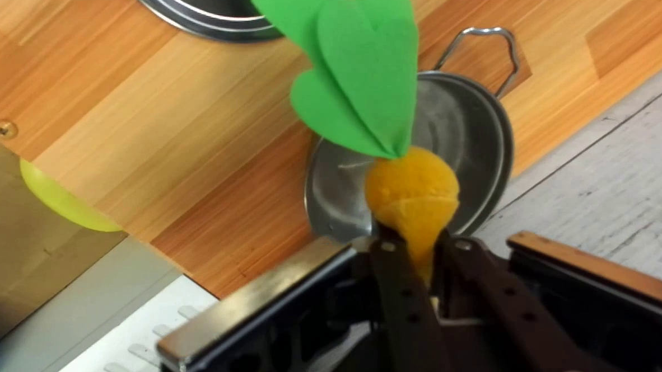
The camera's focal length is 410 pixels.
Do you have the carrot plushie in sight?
Yes

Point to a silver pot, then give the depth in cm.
(478,135), 19.6cm

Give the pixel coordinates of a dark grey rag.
I don't see a dark grey rag.

